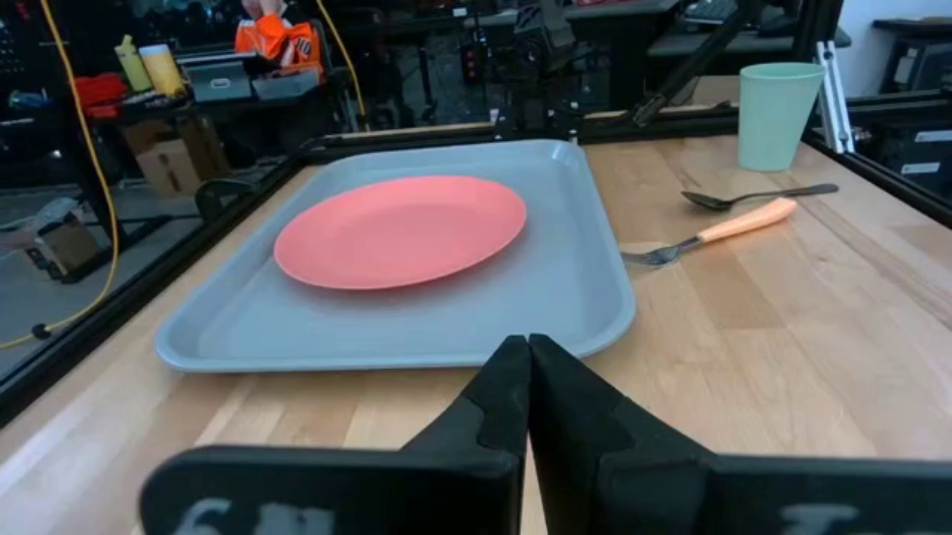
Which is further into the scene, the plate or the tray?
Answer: the plate
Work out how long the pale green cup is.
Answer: ~122 millimeters
